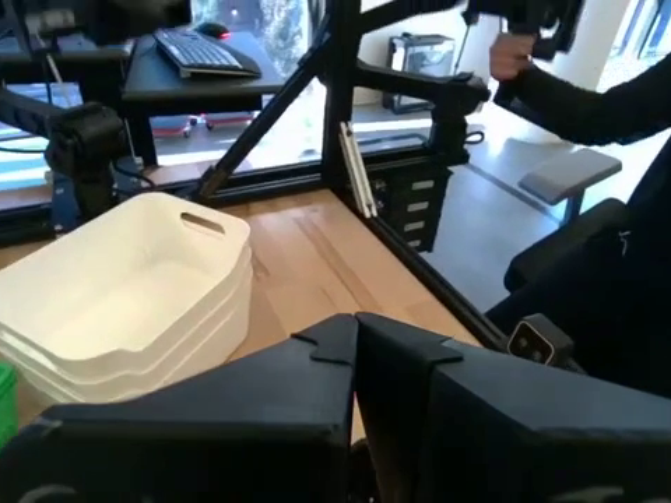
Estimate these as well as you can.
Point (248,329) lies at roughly 20.4 in from the camera.
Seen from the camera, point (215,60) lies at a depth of 45.9 in.
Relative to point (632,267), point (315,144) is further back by 4.9 in.
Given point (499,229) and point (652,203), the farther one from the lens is point (499,229).
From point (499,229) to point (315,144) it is 79.4 in.
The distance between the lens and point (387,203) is 36.3 in.
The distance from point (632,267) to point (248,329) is 24.7 in.
